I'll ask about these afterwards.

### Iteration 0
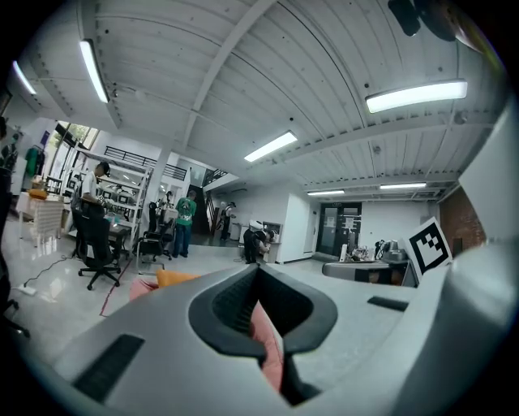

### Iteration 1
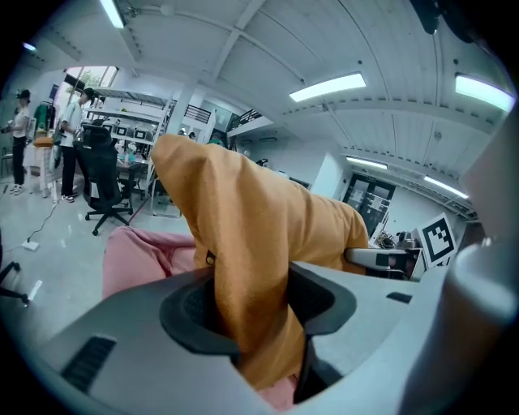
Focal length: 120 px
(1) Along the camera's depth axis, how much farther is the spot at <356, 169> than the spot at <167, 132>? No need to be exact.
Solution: It's 199 centimeters farther away.
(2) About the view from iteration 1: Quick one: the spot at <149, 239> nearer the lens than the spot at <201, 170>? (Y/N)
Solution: N
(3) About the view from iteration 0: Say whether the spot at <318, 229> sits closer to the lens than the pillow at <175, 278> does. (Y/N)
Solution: N
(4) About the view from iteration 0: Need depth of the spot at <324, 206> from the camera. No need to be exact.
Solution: 542 centimeters, roughly.
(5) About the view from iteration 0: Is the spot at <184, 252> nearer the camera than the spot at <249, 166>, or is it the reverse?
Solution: Going with the spot at <184, 252>.
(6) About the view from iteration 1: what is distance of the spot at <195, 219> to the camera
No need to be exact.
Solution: Roughly 9 centimeters from the viewpoint.
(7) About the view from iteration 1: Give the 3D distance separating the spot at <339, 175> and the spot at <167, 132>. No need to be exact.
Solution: About 514 centimeters, straight-line.
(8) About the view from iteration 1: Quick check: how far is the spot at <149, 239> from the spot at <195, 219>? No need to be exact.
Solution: They're about 21 centimeters apart.
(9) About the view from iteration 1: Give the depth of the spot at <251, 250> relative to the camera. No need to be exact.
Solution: It's about 9 centimeters away.
